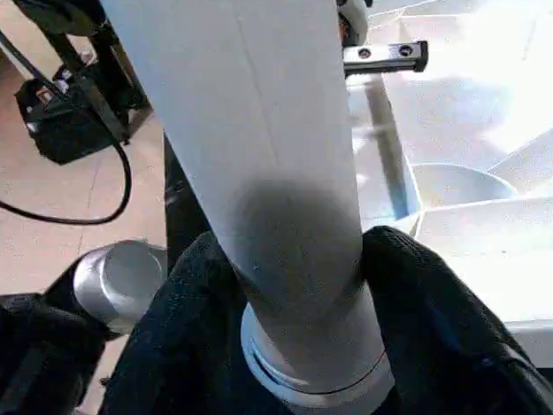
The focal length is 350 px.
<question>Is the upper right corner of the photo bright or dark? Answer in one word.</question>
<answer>Bright</answer>
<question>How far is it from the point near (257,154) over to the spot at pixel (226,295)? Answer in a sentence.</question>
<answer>Taking depth into account, the point near (257,154) and the spot at pixel (226,295) are 3.8 centimeters apart.</answer>
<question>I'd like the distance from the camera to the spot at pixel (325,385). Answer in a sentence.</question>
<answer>In this image, the depth of the spot at pixel (325,385) is roughly 11.6 centimeters.</answer>
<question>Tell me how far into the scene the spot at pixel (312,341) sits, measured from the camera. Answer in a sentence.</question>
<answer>The z-distance from the camera to the spot at pixel (312,341) is 10.3 centimeters.</answer>
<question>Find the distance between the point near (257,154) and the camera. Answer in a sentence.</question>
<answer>From the lens, the point near (257,154) is about 6.5 centimeters away.</answer>
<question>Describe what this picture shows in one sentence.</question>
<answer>A pale cylindrical object sits between two black gripper fingers, with white plastic compartments to the right and a tiled floor with a black cable to the left.</answer>
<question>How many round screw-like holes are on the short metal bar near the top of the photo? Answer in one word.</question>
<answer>Two</answer>
